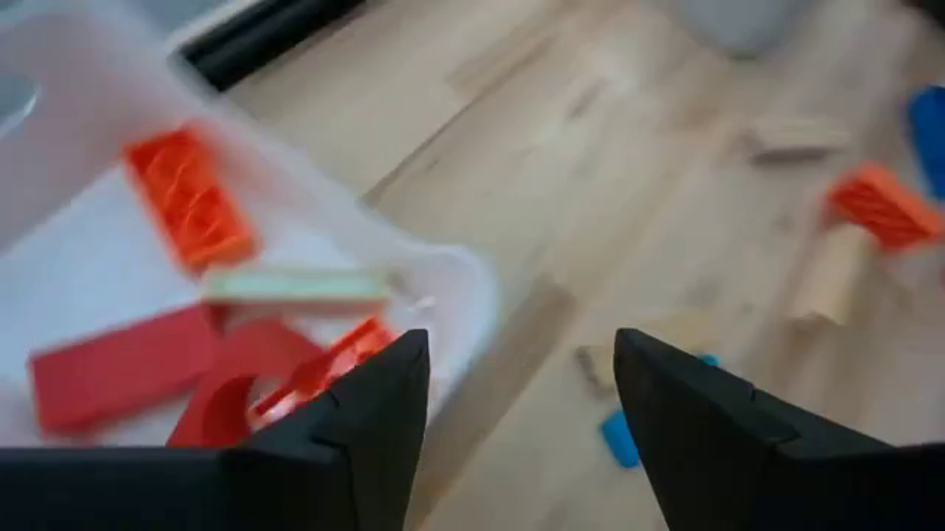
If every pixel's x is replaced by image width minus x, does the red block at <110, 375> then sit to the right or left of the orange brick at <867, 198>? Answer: right
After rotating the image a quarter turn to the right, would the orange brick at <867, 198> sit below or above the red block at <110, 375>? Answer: below
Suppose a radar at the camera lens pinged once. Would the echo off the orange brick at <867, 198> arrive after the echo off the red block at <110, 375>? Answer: yes
